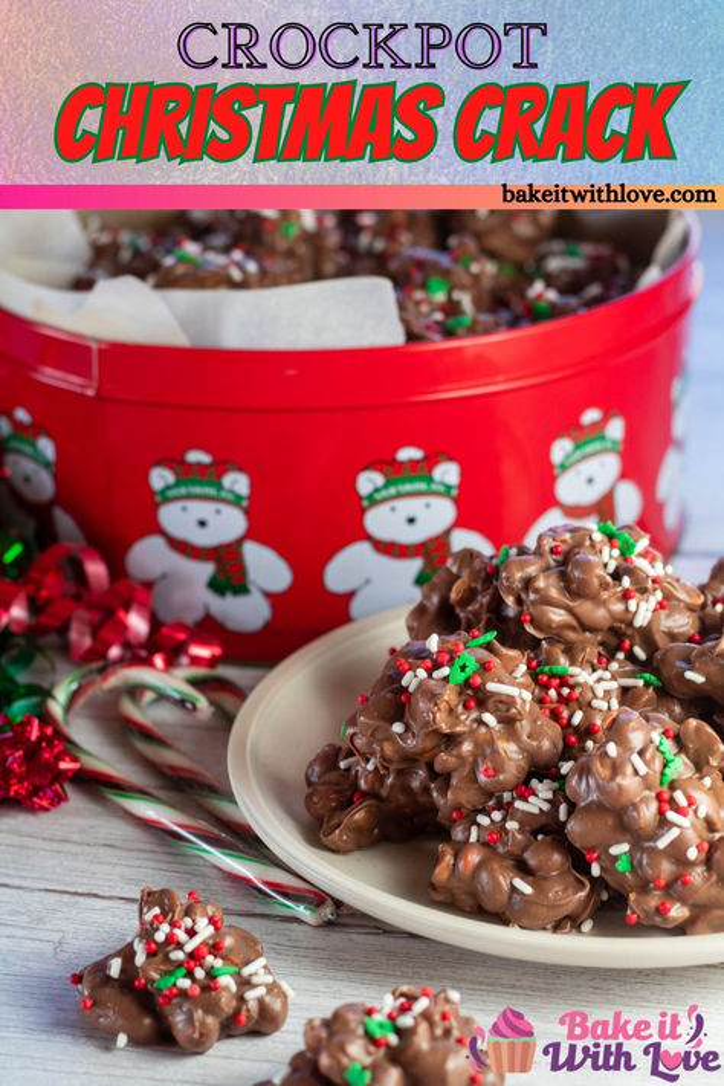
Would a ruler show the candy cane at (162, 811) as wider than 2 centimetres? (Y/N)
Y.

